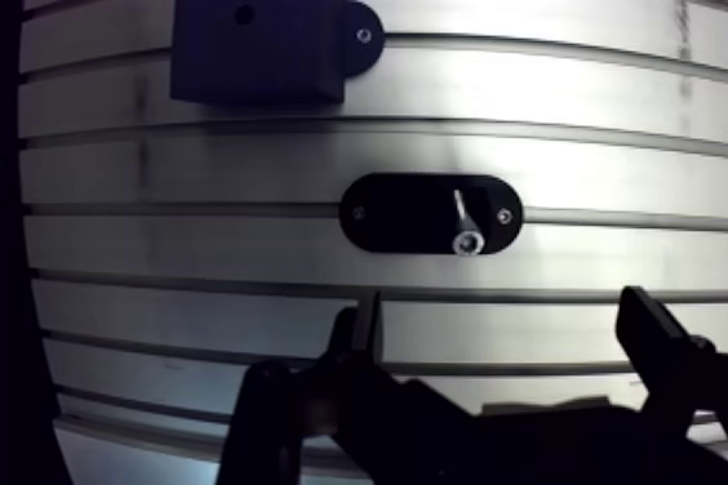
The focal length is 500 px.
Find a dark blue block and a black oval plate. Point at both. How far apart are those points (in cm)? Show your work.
Dark blue block: at (258, 53), depth ≈ 20.2 cm
Black oval plate: at (399, 213), depth ≈ 27.3 cm
Gap across the image ≈ 9.1 cm
Depth gap = 27.3 − 20.2 = 7.1 cm
Total distance = √(gap across the image² + depth gap²) = √(9.1² + 7.1²) = 11.5 cm
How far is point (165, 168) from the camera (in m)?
0.283
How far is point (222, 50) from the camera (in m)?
0.201
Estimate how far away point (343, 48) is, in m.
0.255
